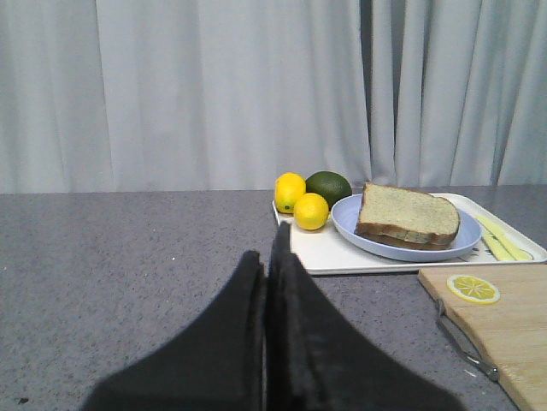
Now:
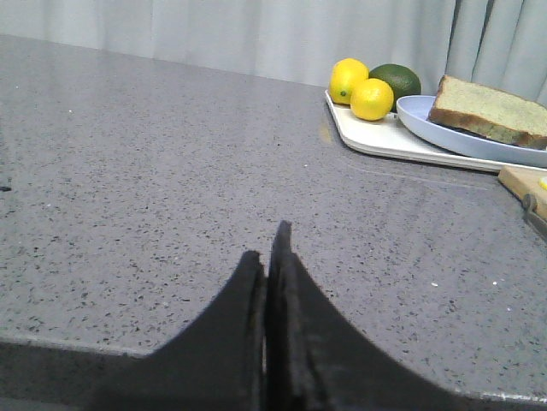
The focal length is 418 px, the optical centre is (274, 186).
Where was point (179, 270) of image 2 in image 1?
out of view
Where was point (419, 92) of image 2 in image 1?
[349, 192]
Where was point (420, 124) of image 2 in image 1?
[351, 236]
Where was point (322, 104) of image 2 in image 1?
[271, 215]
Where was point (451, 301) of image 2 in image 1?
out of view
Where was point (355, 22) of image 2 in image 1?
[288, 135]
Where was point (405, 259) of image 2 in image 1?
hidden
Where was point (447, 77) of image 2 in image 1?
[367, 185]
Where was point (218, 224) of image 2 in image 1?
hidden
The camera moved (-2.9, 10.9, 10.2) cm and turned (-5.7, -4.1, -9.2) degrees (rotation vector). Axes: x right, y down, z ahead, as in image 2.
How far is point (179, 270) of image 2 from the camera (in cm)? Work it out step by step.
Same point in image 1: out of view, so can't triangulate
Estimated depth: about 24.0 cm
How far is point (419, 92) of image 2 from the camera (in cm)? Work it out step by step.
Same point in image 1: (349, 192)
Lens distortion: small
Corrected for the turn = (349, 192) rotated by (5.7, 4.1, 9.2) degrees = (382, 165)
Disparity in y = 165 - 92 = 73 px
Pixels from centre = 165 - 186 = -21 px
Depth = (focal length * move down - pixels from centre * move ahead) / disparity = (418 * 10.9 - (-21) * 10.2) / 73 = (4556.2 - (-214.2)) / 73 = 4770.4 / 73 = 65.3 cm
